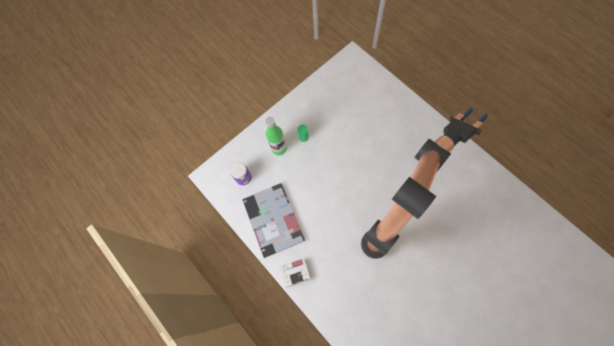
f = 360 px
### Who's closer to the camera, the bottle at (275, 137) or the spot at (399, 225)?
the spot at (399, 225)

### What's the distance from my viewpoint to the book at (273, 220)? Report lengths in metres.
1.29 meters

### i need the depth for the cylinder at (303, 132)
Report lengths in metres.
1.33 meters

